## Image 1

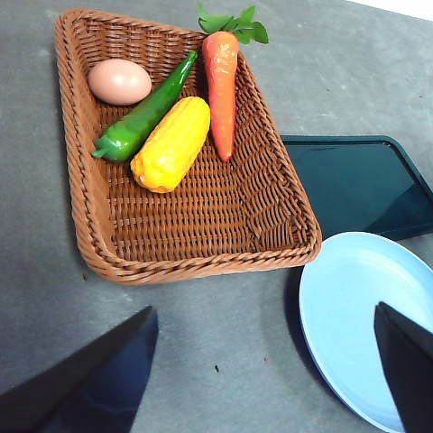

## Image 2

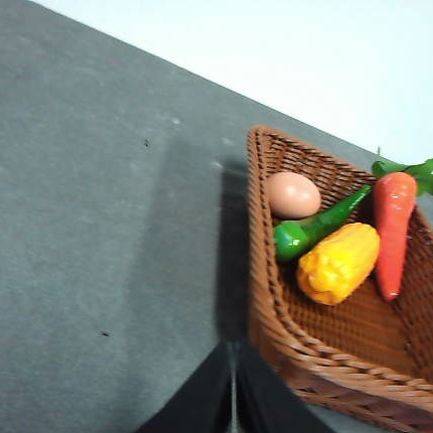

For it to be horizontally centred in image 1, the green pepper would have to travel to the right.
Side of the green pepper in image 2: right.
